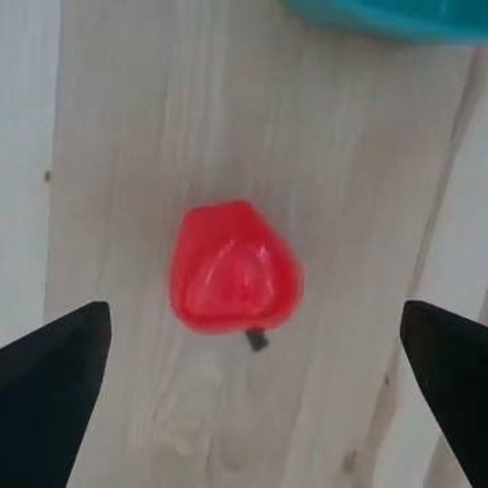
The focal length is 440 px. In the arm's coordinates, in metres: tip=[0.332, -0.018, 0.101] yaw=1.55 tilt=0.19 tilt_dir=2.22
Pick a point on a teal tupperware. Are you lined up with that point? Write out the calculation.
Teal tupperware: pixel (443, 29)
Spot straight below the gripper: (222, 260)
Error right in the picture ≈ 0.068 m
Error up in the picture ≈ 0.080 m
Picture right, in the arm's axes = (cos(yaw), sin(yaw)) = (cos(1.55), sin(1.55)) = (0.021, 1.000)
Picture up, in the arm's axes = (-sin(yaw), cos(yaw)) = (-1.000, 0.021)
Move = error right * picture right + error up * picture up = 0.068 * (0.021, 1.000) + 0.080 * (-1.000, 0.021) = (-0.079, 0.070) m
Target = tip + move = (0.332, -0.018) + (-0.079, 0.070) = (0.253, 0.052) m
Distance to move = sqrt((-0.079)^2 + 0.070^2) = 0.106 m
Lined up (within 0.02 m)? 0.106 >= 0.02, so no
